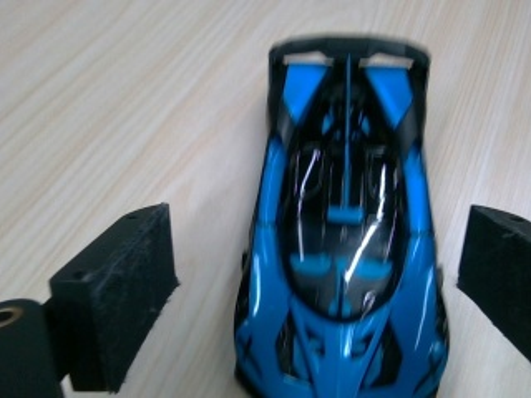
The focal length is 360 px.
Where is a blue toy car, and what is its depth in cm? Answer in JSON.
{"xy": [342, 335], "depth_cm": 10.8}
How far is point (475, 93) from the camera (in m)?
0.182
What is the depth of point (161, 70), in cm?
20.0
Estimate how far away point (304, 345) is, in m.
0.109
